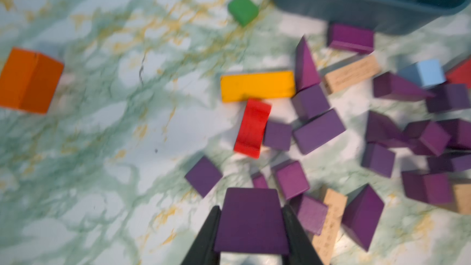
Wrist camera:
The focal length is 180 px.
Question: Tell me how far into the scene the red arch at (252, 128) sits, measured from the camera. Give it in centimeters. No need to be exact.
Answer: I'd say 21 cm.

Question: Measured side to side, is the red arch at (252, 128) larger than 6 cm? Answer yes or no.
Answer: No.

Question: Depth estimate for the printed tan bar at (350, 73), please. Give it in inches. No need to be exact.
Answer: Maybe 9 in.

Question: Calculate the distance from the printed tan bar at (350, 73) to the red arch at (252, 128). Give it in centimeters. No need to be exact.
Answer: The distance is about 14 cm.

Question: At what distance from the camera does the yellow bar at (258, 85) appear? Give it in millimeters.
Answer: 221 mm, roughly.

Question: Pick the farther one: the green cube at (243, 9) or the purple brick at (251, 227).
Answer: The green cube is further away.

